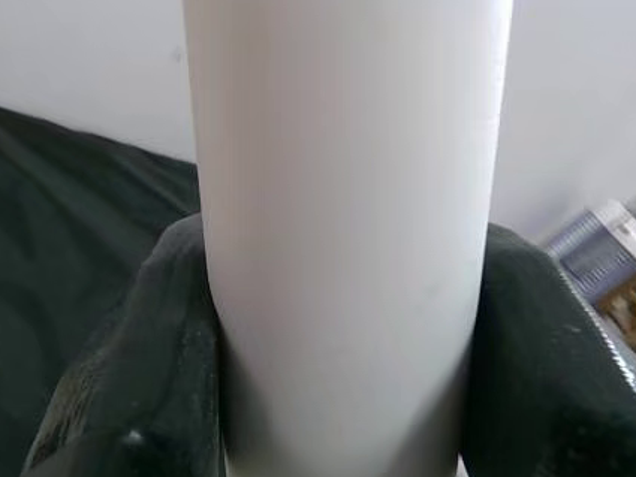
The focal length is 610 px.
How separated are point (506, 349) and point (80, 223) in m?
0.393

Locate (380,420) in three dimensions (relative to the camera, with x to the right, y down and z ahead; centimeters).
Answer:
(0.7, 2.0, 6.7)

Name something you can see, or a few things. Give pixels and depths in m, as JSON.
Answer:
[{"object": "leg", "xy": [347, 150], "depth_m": 0.057}]

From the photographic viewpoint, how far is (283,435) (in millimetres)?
69

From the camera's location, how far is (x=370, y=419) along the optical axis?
0.218 ft

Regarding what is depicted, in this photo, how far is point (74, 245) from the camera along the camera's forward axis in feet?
1.279

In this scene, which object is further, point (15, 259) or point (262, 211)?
point (15, 259)

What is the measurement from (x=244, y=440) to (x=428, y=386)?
0.89 inches

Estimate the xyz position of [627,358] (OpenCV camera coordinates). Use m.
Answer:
(0.030, 0.012, 0.061)

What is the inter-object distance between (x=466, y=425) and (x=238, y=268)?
34 millimetres

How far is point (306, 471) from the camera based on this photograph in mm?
70

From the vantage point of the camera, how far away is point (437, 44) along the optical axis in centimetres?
5.7

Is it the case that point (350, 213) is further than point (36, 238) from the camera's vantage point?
No

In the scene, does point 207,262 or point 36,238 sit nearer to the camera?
point 207,262

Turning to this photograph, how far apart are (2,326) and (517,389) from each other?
1.036ft

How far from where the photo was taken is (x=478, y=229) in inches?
2.59

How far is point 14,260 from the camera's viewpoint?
0.347m

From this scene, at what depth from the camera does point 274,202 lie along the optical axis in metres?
0.060
